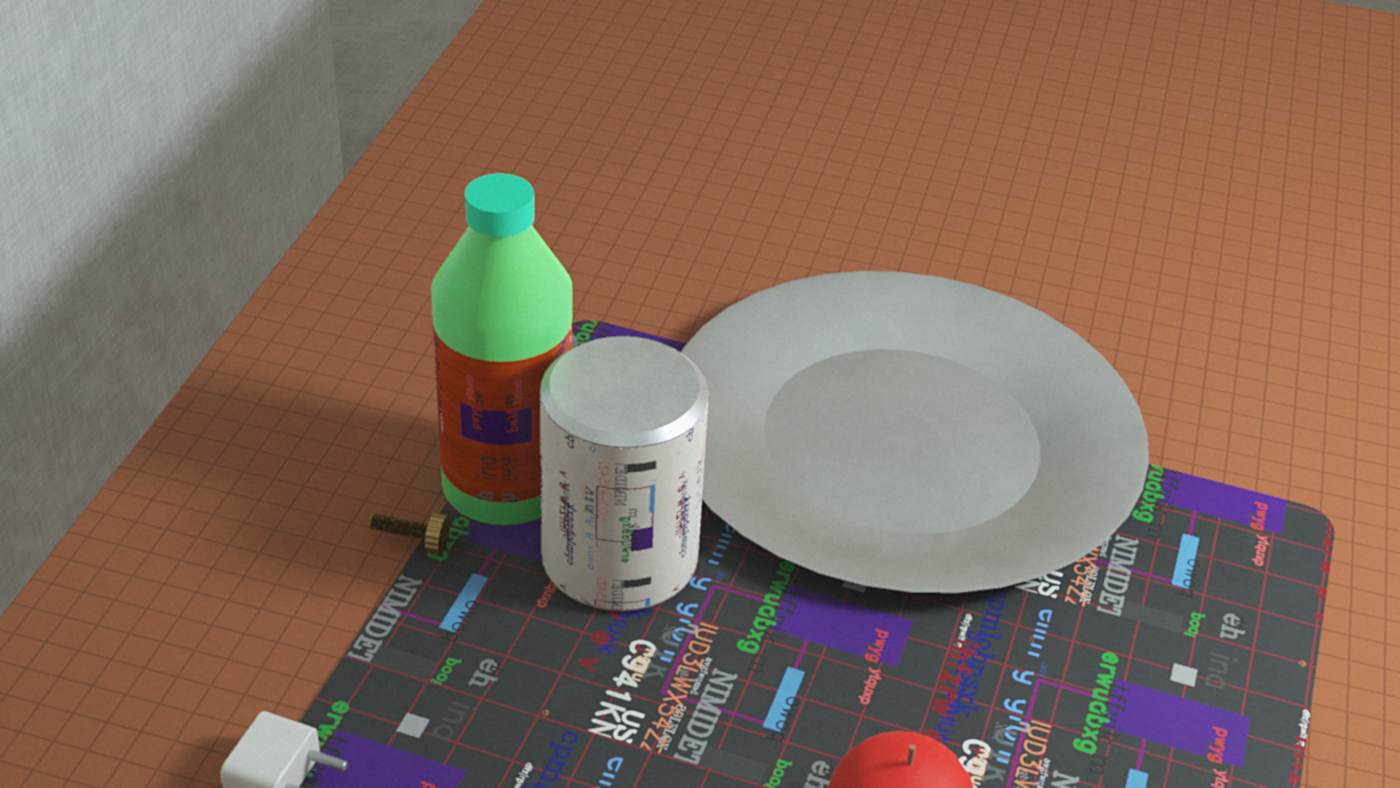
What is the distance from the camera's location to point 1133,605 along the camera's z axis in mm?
897

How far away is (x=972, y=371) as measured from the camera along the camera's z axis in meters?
1.018

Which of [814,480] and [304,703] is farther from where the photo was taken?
[814,480]

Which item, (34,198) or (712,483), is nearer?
(712,483)

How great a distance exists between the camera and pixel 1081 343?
1.019 metres

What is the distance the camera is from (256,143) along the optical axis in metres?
1.551

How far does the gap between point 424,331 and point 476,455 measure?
159mm

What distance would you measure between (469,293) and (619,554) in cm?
13.4

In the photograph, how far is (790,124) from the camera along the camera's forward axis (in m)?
1.206

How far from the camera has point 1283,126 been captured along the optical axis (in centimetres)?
123.3

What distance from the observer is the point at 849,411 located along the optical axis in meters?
0.988

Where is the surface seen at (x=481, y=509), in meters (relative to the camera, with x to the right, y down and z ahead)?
(-0.105, 0.056, 0.913)

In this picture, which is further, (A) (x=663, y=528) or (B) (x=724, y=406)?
(B) (x=724, y=406)

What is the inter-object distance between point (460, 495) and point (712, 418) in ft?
0.450

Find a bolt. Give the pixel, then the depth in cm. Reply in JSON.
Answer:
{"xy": [415, 529], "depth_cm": 89.6}

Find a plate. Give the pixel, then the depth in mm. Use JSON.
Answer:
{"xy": [914, 432], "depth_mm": 978}

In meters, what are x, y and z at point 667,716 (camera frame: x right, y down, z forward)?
(-0.014, 0.142, 0.832)

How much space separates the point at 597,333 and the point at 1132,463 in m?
0.293

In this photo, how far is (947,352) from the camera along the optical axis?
3.371ft
